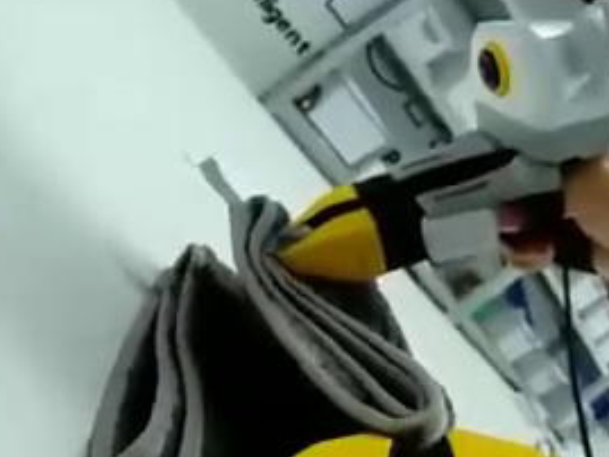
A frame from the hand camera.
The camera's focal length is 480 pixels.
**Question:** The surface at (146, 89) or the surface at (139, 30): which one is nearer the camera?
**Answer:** Of the surface at (139, 30) and the surface at (146, 89), the one nearer the lens is the surface at (146, 89).

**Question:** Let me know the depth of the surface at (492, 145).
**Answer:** From the viewpoint of this photo, the surface at (492, 145) is 24.3 cm away.

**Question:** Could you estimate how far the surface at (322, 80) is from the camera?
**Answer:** Measured from the camera, the surface at (322, 80) is 238.9 cm away.

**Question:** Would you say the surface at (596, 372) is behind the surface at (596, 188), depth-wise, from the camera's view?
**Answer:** yes

